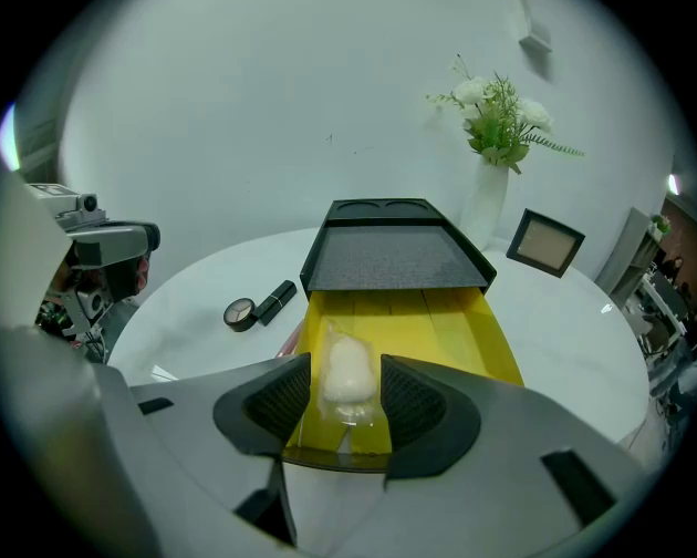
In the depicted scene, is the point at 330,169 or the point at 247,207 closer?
the point at 330,169

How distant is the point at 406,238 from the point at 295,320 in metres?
0.193

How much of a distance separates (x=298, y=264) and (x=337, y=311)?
0.147 meters

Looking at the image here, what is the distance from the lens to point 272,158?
0.344m

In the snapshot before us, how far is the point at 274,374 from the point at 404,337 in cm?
15.0

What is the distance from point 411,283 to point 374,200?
232 millimetres

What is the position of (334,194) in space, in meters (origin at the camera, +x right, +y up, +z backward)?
(-0.035, 0.213, -0.393)

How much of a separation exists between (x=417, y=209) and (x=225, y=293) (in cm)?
38.4

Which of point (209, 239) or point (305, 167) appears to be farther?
point (209, 239)

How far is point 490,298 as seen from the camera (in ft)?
0.694

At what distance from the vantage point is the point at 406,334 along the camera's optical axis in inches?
7.12

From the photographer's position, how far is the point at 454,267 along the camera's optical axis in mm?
176

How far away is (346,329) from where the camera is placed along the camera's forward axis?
0.193m

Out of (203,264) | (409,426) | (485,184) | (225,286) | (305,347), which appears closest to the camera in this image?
(409,426)

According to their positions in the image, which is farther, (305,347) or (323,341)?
(323,341)

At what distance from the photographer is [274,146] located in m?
0.325

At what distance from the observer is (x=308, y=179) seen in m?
0.374

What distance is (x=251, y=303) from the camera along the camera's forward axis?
21.8 centimetres

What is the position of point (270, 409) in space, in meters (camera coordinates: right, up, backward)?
(-0.034, -0.057, -0.058)

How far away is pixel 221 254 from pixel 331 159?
367 millimetres

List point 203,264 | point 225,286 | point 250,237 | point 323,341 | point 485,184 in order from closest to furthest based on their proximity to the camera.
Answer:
point 323,341 < point 485,184 < point 225,286 < point 203,264 < point 250,237

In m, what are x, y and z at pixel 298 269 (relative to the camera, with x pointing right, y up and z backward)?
(-0.092, 0.017, -0.299)

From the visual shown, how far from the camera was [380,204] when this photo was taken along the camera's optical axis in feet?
1.011
